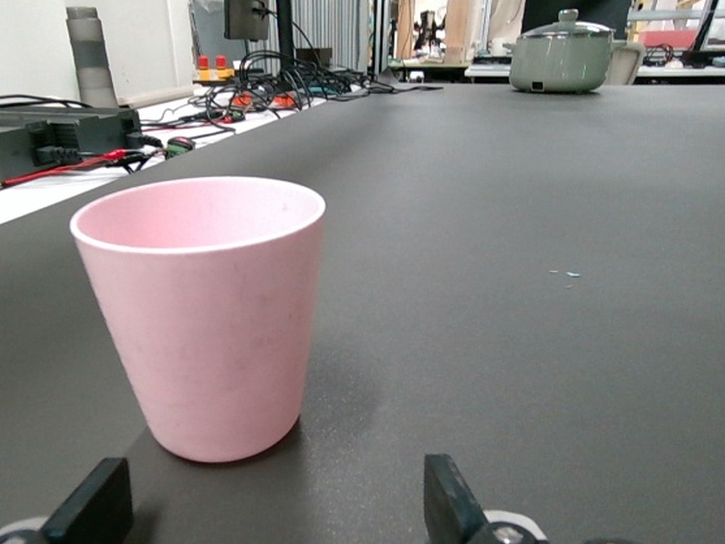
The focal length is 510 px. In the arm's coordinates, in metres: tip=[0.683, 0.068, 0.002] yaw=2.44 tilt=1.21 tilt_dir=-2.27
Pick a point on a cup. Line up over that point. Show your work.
Cup: at (205, 315)
Going straight down, the gripper lands at: (281, 491)
Error right in the image ≈ -0.016 m
Error up in the image ≈ -0.001 m
Image right, in the arm's axes = (cos(yaw), sin(yaw)) = (cos(2.44), sin(2.44)) = (-0.764, 0.645)
Image up, in the arm's axes = (-sin(yaw), cos(yaw)) = (-0.645, -0.764)
Move = error right × image right + error up × image up = -0.016 × (-0.764, 0.645) + (-0.001) × (-0.645, -0.764) = (0.013, -0.010) m
Goal = tip + move = (0.683, 0.068) + (0.013, -0.010) = (0.696, 0.058) m
Distance to move = √(0.013² + (-0.010)²) = 0.016 m
Lined up already (within 0.02 m)? 0.016 < 0.02, so yes
